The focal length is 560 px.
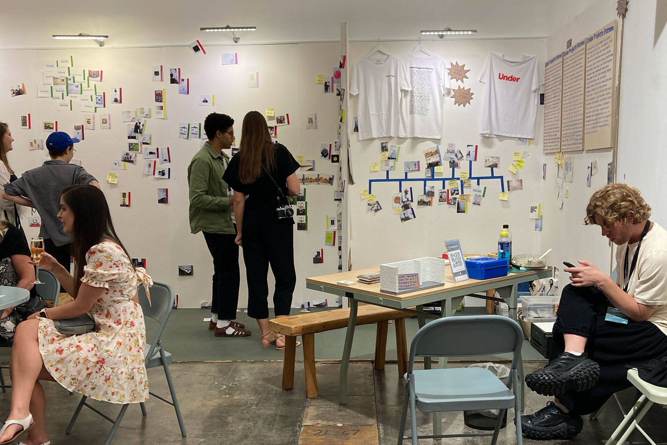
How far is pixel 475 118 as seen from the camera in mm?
5082

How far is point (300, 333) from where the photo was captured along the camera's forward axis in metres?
3.20

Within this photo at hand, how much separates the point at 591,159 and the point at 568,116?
56 centimetres

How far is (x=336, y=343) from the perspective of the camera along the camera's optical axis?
4.26 metres

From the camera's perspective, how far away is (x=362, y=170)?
5121 mm

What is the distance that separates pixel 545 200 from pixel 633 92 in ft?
5.70

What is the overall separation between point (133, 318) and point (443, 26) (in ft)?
12.8

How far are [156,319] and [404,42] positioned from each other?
11.5 feet

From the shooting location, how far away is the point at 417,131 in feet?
16.5

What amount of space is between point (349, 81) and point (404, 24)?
815 millimetres

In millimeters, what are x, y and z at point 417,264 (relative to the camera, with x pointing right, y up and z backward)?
(429, -214, -2840)

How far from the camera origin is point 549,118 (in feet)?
15.9

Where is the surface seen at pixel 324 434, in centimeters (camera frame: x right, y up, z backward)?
(-4, -106, -279)

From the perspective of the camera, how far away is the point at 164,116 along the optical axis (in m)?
5.22

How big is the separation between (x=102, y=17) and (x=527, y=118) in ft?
13.2

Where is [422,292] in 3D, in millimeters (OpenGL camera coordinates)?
(426, -335, -2660)

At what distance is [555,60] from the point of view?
4.73 m

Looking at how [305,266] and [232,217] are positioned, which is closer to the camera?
[232,217]

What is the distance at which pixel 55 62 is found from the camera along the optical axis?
17.1 ft

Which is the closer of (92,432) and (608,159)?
(92,432)

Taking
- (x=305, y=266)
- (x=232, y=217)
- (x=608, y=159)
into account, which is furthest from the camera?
(x=305, y=266)

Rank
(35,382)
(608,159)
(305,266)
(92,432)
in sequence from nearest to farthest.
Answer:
1. (35,382)
2. (92,432)
3. (608,159)
4. (305,266)
